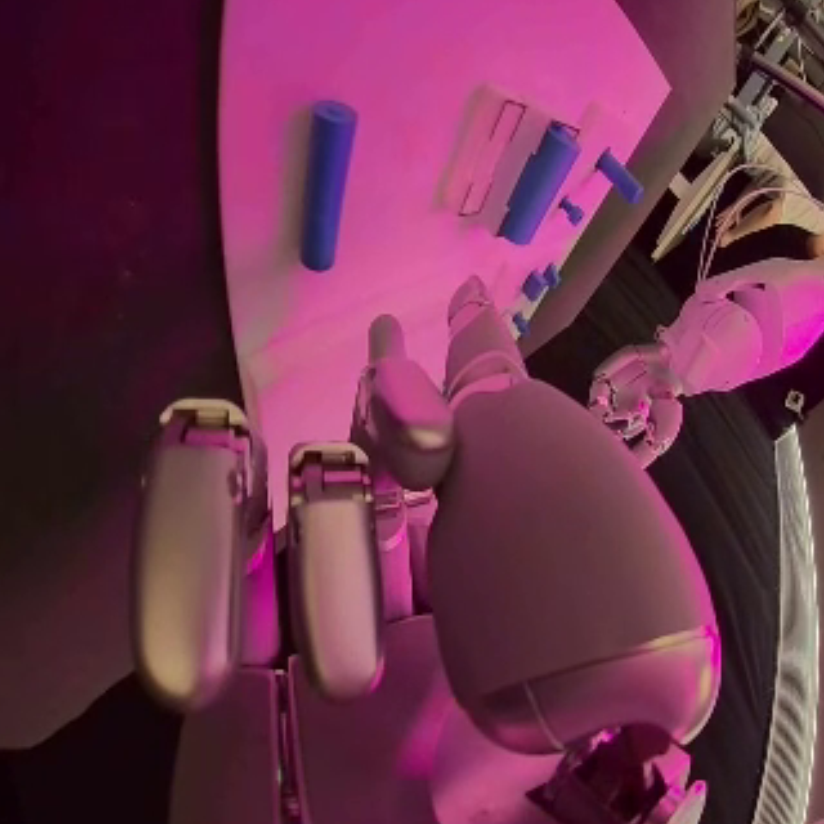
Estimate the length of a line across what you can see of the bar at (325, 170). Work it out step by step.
Real size ~ 5.0 cm
Edge pixels: (309, 270), (337, 102)
Size in the image = sqrt((337 - 309)**2 + (270 - 102)**2) = 170 px
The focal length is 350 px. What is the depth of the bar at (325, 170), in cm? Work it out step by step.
Distance = focal length * real size / size in the image = 350 * 5.0 / 170 = 10.3 cm
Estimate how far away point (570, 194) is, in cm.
26.8
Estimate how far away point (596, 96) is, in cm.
18.9
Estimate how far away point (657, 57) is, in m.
0.205
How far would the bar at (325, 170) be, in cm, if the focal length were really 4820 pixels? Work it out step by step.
Distance = focal length * real size / size in the image = 4820 * 5.0 / 170 = 141.8 cm
